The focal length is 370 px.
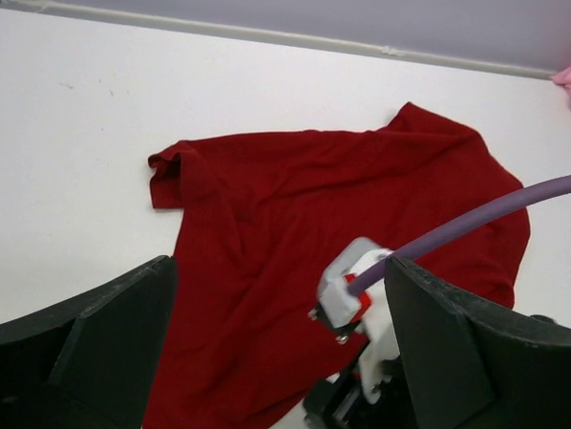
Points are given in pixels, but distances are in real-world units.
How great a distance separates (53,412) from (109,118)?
463 millimetres

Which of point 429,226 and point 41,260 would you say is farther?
point 429,226

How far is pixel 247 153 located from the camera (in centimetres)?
47.4

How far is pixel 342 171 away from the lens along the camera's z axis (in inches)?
18.73

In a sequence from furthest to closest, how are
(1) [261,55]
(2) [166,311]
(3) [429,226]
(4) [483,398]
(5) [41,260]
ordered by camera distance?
1. (1) [261,55]
2. (3) [429,226]
3. (5) [41,260]
4. (2) [166,311]
5. (4) [483,398]

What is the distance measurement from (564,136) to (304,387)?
1.904 feet

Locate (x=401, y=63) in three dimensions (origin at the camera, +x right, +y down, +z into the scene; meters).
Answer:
(0.192, -0.249, 0.614)

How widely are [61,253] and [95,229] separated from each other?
0.039 m

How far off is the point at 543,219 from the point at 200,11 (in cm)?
58.8

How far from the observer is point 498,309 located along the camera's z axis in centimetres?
8.8

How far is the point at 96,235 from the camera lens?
401mm

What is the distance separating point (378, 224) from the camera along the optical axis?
45.1 cm

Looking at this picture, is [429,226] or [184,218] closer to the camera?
[184,218]

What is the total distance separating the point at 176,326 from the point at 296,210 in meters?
0.183

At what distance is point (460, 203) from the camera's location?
478mm

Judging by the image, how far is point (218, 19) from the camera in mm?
591

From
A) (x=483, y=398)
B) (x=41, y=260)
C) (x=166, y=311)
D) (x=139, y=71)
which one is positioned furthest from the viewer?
(x=139, y=71)

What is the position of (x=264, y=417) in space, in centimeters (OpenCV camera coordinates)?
(-1.9, 18.7, 34.0)

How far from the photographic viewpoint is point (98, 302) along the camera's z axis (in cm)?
9.6

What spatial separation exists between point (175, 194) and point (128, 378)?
343mm

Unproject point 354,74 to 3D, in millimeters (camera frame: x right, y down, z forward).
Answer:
(109, -219, 584)

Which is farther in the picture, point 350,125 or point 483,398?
point 350,125

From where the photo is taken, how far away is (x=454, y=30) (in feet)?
2.000
